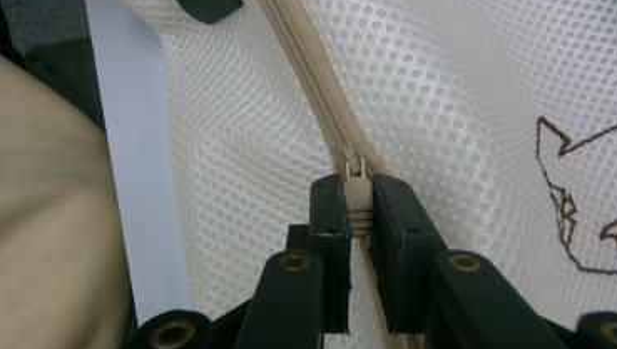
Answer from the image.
does pixel (517, 151) sit closer to the lens than pixel (256, 52) does
Yes or no? Yes.
Is the distance from the camera to pixel (427, 288) smaller than the distance from the camera to pixel (539, 62)? Yes or no? Yes.
Compute the depth of pixel (243, 126) in camera coordinates. (in centimeters) 12.7 centimeters.
How far from the camera would you say pixel (602, 179) is (centimeters)? 13.0 centimeters.
Between pixel (602, 179) and pixel (243, 126), how far is it (centimeters)? 13.4 centimeters.
I'm wondering how far pixel (256, 52) is from pixel (517, 151). (in centimeters) 9.7 centimeters.
What's the z-distance of pixel (437, 147) from the camera (centimeters)? 9.5 centimeters.
